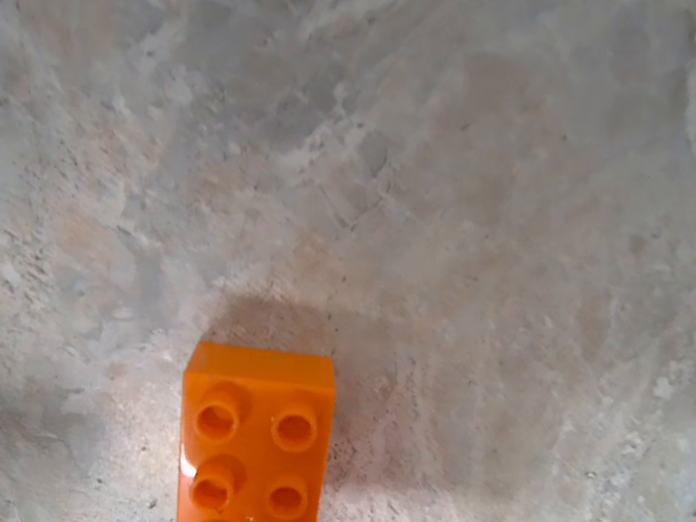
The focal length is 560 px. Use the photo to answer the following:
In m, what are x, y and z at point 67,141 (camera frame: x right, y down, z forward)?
(-0.059, -0.022, 0.121)

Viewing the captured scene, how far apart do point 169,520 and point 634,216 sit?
135mm

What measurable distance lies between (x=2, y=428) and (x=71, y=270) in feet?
0.143

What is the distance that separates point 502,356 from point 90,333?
0.099 metres

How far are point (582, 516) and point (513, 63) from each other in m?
0.110

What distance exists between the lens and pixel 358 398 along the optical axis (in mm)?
137

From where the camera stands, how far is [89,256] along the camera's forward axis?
125 mm

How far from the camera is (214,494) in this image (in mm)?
114

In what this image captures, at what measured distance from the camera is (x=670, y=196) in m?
0.134

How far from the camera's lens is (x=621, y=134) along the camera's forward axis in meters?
0.131

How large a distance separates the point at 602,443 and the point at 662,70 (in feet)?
0.272

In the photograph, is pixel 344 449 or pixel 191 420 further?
pixel 344 449

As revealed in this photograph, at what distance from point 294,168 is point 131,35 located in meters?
0.040

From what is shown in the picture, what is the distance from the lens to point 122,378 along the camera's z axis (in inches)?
5.15

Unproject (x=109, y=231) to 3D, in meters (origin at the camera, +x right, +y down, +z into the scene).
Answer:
(-0.053, -0.005, 0.125)

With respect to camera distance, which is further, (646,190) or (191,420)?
(646,190)

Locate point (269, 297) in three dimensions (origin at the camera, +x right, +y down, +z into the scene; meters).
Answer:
(-0.019, 0.009, 0.130)

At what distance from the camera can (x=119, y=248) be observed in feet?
0.412

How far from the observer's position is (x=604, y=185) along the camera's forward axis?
132mm

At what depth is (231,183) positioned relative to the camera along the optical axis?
125 millimetres

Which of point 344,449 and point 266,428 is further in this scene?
point 344,449
